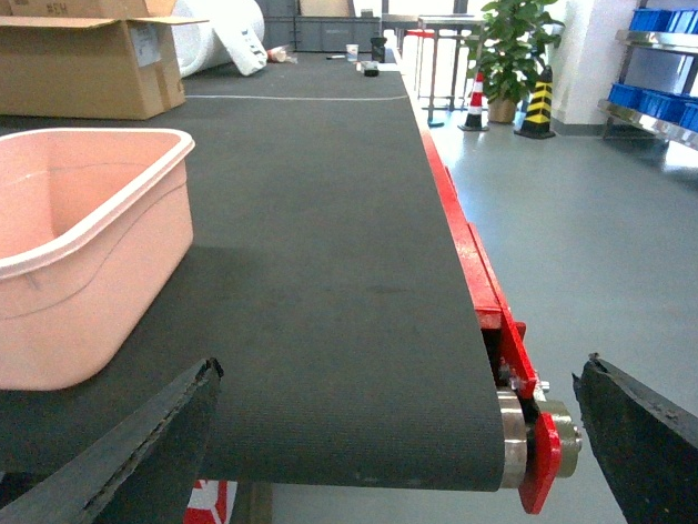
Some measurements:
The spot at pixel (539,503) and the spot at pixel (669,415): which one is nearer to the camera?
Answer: The spot at pixel (669,415), it seems.
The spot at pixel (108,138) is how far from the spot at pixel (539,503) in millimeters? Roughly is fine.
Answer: Roughly 621 mm.
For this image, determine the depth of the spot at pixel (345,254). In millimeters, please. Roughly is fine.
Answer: Somewhere near 596 mm.
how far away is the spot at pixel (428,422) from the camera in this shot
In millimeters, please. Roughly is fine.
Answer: 369 mm from the camera.
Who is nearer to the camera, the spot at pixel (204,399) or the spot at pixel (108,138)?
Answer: It looks like the spot at pixel (204,399) is nearer.
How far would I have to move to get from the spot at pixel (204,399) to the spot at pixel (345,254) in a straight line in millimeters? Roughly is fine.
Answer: About 503 mm apart.
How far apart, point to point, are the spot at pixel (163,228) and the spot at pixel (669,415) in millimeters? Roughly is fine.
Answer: I get 496 mm.
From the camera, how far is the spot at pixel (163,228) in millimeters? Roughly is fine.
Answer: Somewhere near 492 mm.
